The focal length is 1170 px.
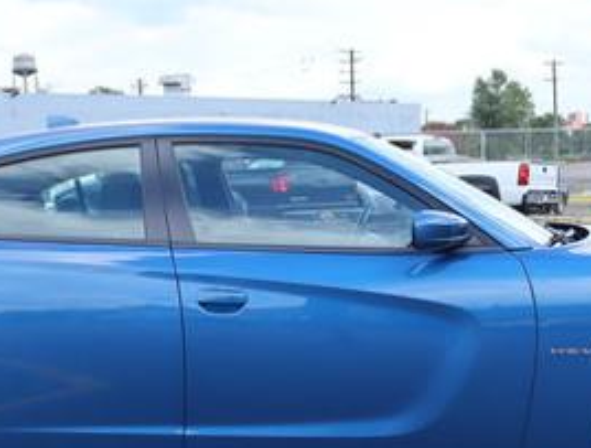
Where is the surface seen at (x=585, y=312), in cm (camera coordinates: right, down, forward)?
(102, 31, 411)

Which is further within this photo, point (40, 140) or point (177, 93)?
point (177, 93)

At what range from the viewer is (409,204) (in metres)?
4.30

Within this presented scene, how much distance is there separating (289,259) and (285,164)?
0.39 meters

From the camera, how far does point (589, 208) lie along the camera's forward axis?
37.4 metres

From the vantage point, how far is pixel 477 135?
129 feet

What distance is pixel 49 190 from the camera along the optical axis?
4412mm

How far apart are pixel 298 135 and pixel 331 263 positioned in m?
0.53

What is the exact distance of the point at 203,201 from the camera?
14.2ft

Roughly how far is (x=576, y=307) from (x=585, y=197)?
36.2 m

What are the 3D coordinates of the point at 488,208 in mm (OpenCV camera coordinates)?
(723, -55, 4430)

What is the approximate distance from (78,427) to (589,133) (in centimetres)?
3458

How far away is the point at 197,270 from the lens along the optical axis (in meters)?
4.18

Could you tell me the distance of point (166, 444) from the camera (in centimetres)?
422

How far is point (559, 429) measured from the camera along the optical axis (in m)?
4.15

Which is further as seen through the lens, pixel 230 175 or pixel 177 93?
pixel 177 93

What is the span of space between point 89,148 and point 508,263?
63.6 inches

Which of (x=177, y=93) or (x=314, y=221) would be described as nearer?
(x=314, y=221)

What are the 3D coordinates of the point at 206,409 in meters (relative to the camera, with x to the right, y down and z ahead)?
(-0.32, 0.67, 4.17)

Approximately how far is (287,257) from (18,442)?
1.21m

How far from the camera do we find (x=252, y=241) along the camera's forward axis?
4.27 m
